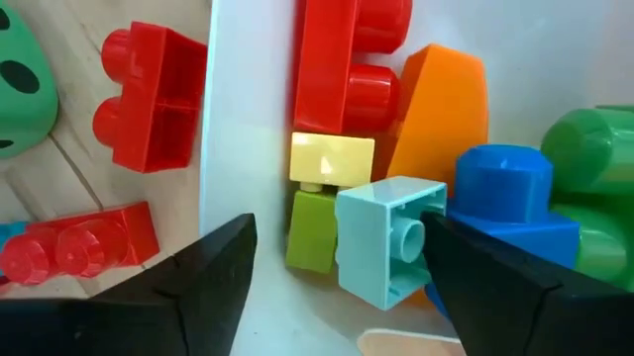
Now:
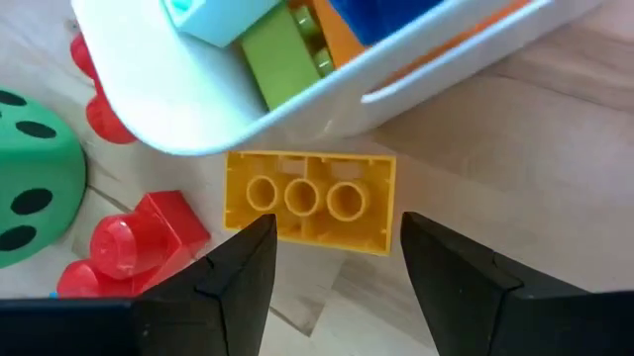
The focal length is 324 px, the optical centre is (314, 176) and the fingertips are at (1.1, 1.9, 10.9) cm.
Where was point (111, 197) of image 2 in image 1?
[74, 163]
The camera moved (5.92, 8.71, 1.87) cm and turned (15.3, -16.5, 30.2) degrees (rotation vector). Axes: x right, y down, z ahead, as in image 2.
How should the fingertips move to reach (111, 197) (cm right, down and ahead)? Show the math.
Same point in image 1: (74, 163)
Lens distortion: small
With the camera's turn undone = (74, 163) rotated by (-15.3, 16.5, -30.2) degrees = (226, 335)
Disparity in y = 335 - 197 = 138 px
Pixels from centre = 335 - 176 = 159 px
Depth = (focal length * move down - pixels from centre * move ahead) / disparity = (324 * 8.71 - 159 * 1.87) / 138 = (2822.04 - 297.33) / 138 = 2524.71 / 138 = 18.3 cm
Right of the camera = (x - centre x) * depth / focal length = (111 - 314) * 18.3 / 324 = -11.5 cm
Down from the camera = (y - centre y) * depth / focal length = (197 - 176) * 18.3 / 324 = 1.2 cm
From the fingertips = (right, down, depth) - fingertips = (-11.5, 1.2, 18.3) - (1.1, 1.9, 10.9) = (-12.6, -0.7, 7.4) cm
Is that point where the fingertips would close? no
